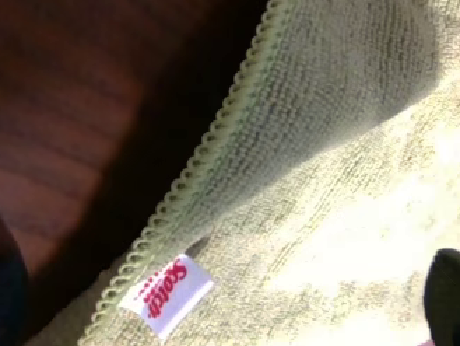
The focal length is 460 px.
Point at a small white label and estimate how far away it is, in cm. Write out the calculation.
Location: (162, 299)
Edge pixels: (143, 319), (193, 263)
Span in the image = √((193 - 143)² + (319 - 263)²) = 75 px
Real span ≈ 1.9 cm
Depth = focal length · real span / span in the image = 460 · 1.9 / 75 = 11.7 cm
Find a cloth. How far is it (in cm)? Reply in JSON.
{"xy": [449, 67], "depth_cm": 15.5}
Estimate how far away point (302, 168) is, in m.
0.135
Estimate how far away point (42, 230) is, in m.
0.098
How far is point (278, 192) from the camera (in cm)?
13.2
